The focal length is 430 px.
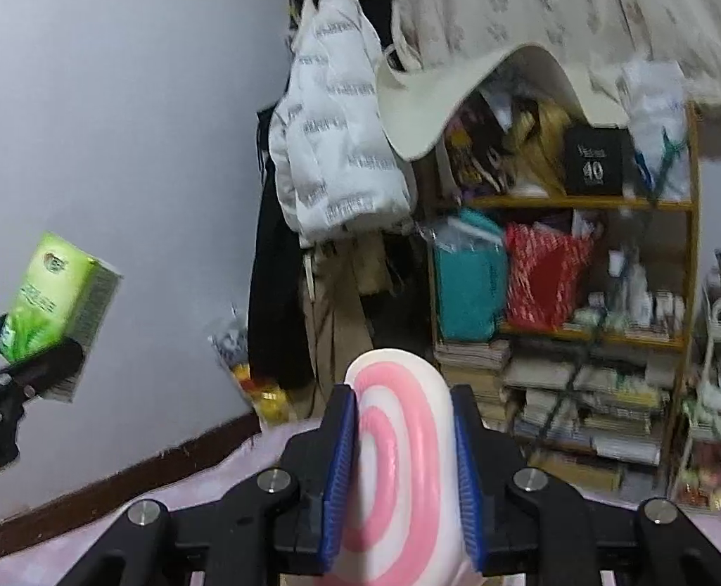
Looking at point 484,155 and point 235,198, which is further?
point 235,198

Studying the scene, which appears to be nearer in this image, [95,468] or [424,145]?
[424,145]

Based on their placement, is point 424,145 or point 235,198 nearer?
point 424,145

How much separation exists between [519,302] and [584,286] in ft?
0.602

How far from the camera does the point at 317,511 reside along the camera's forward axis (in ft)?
0.245

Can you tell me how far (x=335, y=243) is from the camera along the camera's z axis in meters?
1.191

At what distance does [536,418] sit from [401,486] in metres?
1.111

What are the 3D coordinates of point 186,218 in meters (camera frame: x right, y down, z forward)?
(-0.534, -0.224, 1.241)

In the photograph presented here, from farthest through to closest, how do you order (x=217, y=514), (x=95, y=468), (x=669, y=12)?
(x=95, y=468)
(x=669, y=12)
(x=217, y=514)

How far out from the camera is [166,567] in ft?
0.205

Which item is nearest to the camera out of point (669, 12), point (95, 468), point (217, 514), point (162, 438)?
point (217, 514)

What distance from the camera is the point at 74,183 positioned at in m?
0.983

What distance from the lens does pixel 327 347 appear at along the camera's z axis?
1.272 meters

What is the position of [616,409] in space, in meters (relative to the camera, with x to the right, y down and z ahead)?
(0.648, 0.305, 0.944)

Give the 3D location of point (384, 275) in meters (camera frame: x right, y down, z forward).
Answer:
(0.069, -0.051, 1.267)

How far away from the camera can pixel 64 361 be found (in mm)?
163

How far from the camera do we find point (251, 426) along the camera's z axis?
57.58 inches

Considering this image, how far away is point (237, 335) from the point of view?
1.283m

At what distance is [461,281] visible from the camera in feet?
3.469

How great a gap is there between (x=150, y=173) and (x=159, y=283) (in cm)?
32.7

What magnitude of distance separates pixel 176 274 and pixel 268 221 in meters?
0.336

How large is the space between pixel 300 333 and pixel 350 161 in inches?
21.23

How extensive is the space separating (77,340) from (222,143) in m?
1.262
